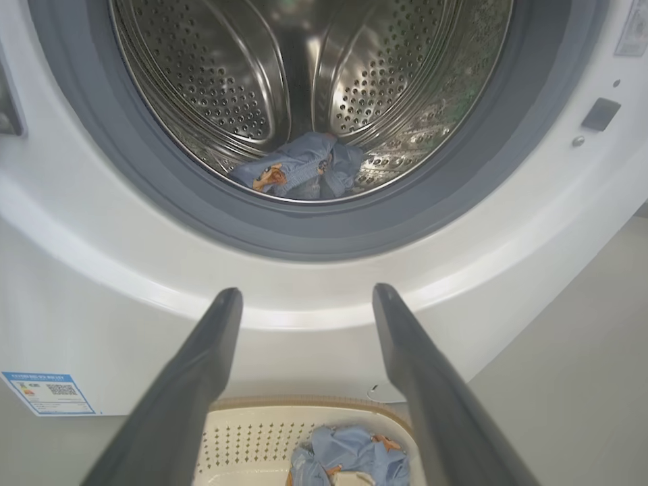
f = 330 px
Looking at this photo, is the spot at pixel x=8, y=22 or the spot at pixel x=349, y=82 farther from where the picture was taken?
The spot at pixel x=349, y=82

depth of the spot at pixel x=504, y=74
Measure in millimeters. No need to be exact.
Around 235 millimeters

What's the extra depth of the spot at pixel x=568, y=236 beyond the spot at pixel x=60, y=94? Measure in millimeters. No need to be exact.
Around 116 millimeters

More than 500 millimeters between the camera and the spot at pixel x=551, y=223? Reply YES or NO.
NO

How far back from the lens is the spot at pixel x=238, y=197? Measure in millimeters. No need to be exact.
Around 291 millimeters

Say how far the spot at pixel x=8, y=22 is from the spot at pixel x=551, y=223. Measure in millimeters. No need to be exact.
Around 382 millimeters

